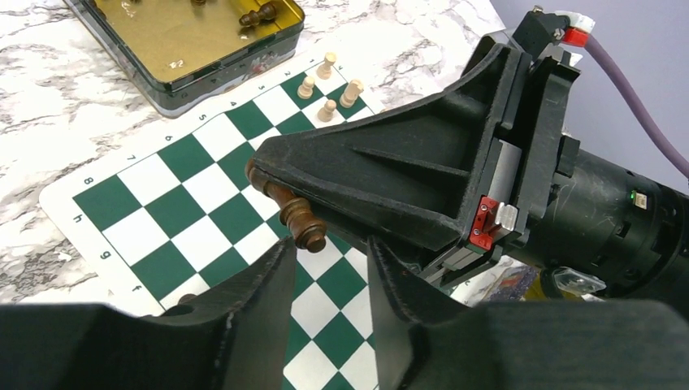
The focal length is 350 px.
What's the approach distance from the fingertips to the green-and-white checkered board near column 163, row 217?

10.5 cm

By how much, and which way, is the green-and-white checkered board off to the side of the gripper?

left by 15.3 cm

